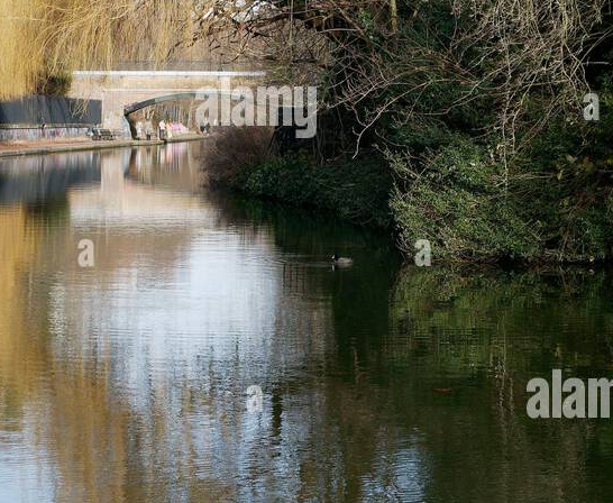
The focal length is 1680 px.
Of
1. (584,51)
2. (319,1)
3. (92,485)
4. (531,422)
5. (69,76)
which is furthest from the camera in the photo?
(69,76)

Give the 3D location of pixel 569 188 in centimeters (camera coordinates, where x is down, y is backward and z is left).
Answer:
(-78, -2067, -323)

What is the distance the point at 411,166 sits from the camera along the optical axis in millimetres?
23932

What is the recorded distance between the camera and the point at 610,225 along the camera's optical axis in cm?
2034

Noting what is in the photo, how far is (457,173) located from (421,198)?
2.56ft

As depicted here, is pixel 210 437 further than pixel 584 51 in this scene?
No

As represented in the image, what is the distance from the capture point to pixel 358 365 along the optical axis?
41.0 feet

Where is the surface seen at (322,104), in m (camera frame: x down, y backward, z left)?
(-2.66, -30.33, -0.30)

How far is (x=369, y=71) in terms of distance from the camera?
2605 centimetres

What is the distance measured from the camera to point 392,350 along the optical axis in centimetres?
1332

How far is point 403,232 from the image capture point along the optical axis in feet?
73.1

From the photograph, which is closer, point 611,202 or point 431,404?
point 431,404

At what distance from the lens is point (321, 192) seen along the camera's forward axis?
33.0 meters

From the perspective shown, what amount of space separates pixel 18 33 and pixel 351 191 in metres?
7.00

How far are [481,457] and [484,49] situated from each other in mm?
10827

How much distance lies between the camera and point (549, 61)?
61.0ft

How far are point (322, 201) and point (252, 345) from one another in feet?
64.5

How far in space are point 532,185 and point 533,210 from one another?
317 mm

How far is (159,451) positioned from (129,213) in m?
23.0

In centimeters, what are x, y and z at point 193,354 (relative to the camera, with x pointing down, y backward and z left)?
(79, -1303, 88)

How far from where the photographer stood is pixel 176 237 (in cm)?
2587

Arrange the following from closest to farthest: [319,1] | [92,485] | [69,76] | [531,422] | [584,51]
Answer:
[92,485], [531,422], [584,51], [319,1], [69,76]

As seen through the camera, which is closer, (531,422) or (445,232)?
(531,422)
